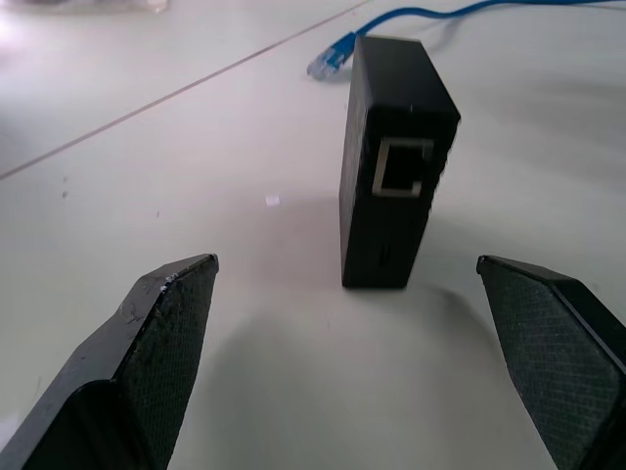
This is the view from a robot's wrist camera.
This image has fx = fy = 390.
The distance between the lens and the point at (x=184, y=263) is 8.7 centimeters.
The real-world distance between the point at (x=410, y=246) and the point at (x=453, y=371) is approximately 3.3 centimeters.
The straight-line distance between the point at (x=276, y=204) and the point at (x=184, y=263) is 5.8 centimeters.
The point at (x=276, y=204) has a depth from the camera of 14.1 centimeters.
The camera depth at the point at (x=564, y=449) is 6.7 centimeters.
The point at (x=407, y=137) lies at a distance from the point at (x=267, y=286) of about 6.0 centimeters.
Behind the point at (x=407, y=137), at a greater camera distance, sits the point at (x=267, y=286), by 3.4 centimeters.
